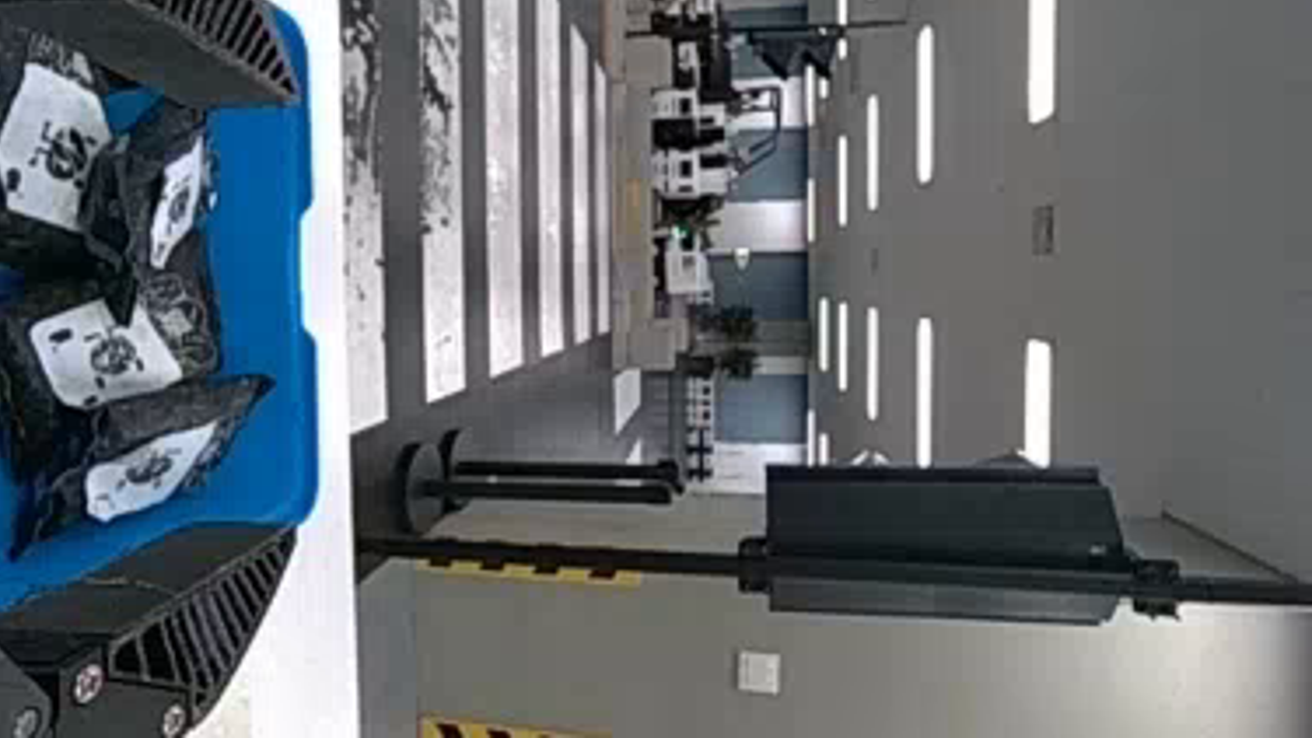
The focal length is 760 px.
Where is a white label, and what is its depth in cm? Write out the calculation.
Pixel: (54, 138)
Edges: (28, 213), (73, 84)
Size in the image = sqrt((73 - 28)**2 + (213 - 84)**2) = 137 px
Real size ~ 6.4 cm
Depth = focal length * real size / size in the image = 760 * 6.4 / 137 = 35.5 cm
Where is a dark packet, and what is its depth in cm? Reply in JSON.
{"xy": [159, 435], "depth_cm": 37.5}
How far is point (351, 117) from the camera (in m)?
2.222
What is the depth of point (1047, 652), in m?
2.189
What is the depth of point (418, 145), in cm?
268.7
